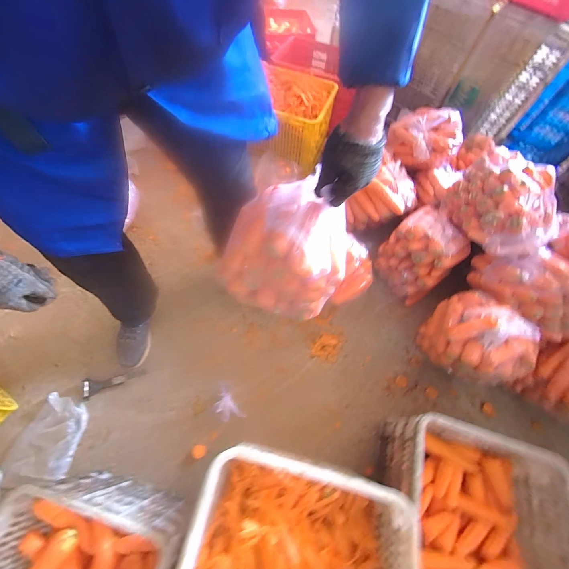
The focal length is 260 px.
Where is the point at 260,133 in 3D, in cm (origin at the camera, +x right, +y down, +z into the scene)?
(-5.2, -32.7, 56.7)

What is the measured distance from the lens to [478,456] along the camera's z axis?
2.350 feet

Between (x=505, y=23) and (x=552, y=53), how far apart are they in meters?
0.236

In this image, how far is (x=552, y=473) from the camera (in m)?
0.620

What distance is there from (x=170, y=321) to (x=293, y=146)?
0.933m

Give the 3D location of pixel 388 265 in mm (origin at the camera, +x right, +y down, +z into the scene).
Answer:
(405, -76, 1017)

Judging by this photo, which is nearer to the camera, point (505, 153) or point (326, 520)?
point (326, 520)

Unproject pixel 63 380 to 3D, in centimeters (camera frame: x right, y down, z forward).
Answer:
(-73.9, 32.0, 87.4)

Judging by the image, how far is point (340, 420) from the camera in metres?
0.867

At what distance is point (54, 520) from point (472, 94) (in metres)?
2.050

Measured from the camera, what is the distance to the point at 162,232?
1.170m

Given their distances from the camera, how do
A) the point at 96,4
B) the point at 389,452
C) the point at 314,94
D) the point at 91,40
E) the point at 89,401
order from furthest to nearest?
1. the point at 314,94
2. the point at 89,401
3. the point at 389,452
4. the point at 91,40
5. the point at 96,4

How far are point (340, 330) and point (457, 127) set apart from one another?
2.897 feet

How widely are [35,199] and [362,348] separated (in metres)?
1.000

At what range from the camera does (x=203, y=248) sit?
1.116 meters

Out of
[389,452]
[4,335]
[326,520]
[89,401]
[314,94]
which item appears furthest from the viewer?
[314,94]

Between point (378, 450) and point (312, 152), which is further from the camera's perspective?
point (312, 152)

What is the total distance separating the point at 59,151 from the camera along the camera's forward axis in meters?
0.390

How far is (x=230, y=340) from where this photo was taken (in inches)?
39.11

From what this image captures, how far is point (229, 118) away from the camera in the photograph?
481mm

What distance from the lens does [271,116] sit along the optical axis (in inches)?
23.91

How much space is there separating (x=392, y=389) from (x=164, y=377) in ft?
2.642

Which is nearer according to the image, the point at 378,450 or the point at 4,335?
the point at 378,450
